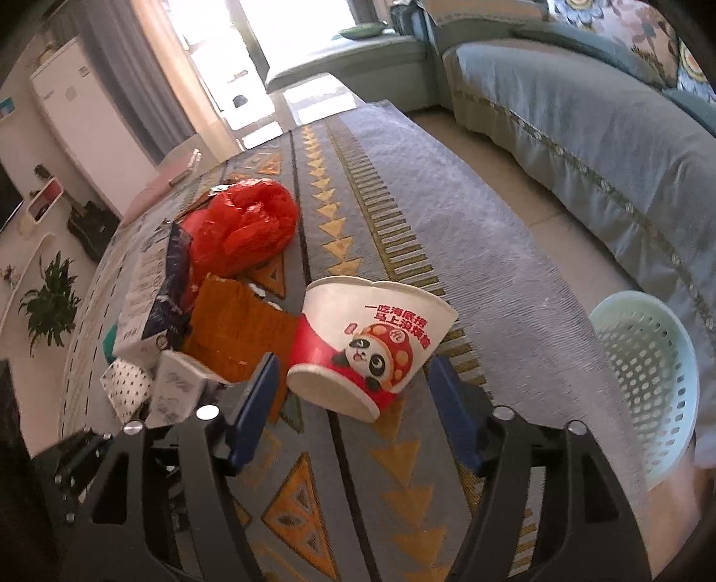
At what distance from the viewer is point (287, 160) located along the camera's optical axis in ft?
1.150

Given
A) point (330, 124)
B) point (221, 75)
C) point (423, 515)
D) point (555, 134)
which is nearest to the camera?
point (423, 515)

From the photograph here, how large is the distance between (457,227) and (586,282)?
570 mm

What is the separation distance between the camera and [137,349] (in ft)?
0.521

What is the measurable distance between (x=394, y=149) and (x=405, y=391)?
26.6 centimetres

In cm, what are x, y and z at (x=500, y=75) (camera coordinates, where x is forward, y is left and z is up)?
(56.7, -44.2, 66.6)

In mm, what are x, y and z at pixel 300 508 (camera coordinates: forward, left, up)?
(119, 33, -125)

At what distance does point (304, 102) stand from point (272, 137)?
199mm

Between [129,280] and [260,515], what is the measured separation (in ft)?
1.269

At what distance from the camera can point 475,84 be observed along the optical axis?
0.709 metres

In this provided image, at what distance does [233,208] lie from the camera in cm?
21.0

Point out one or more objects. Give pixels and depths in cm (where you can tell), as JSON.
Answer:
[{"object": "mint basket", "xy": [649, 381]}, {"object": "orange wrapper", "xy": [237, 334], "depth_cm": 18.6}, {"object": "bench", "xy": [470, 251], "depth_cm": 18.7}, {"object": "paper cup", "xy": [374, 345], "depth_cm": 12.0}]

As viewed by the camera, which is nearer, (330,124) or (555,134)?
(330,124)

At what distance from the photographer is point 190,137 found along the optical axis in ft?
2.648

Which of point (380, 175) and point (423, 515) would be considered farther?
point (380, 175)

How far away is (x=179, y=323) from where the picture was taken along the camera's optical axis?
19.3 cm

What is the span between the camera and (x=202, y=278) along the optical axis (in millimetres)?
215

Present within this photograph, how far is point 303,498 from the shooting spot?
0.405 ft
